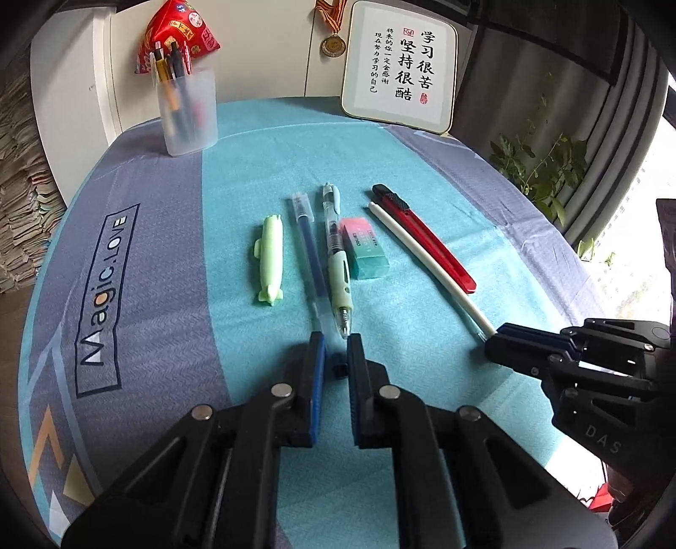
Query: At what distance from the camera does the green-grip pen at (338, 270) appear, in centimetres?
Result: 14.5 cm
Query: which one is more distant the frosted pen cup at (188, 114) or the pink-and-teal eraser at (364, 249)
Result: the frosted pen cup
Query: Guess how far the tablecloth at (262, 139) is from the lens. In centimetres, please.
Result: 26.3 cm
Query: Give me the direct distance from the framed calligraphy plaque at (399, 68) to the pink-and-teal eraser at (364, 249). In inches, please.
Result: 14.2 in
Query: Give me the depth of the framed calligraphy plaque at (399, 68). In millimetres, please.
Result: 309 mm
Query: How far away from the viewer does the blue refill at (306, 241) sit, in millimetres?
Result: 169 mm
